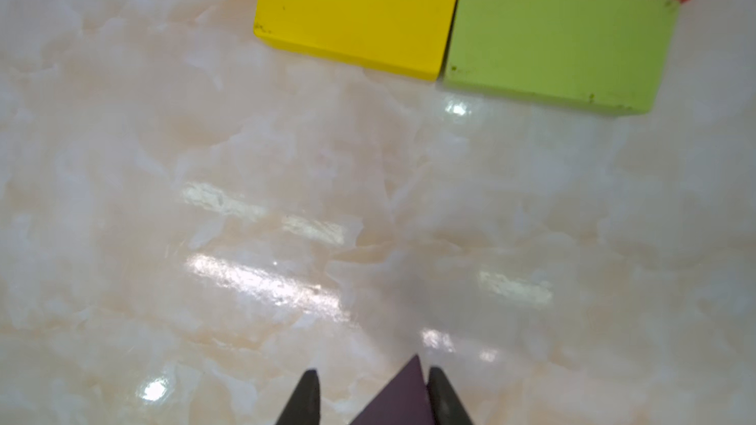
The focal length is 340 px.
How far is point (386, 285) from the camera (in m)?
0.132
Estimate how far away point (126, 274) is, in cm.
14.3
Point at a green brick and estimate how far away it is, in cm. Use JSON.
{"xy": [559, 42], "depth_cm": 10.2}
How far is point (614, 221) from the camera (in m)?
0.120
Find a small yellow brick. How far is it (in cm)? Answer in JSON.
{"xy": [354, 4], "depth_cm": 10.6}
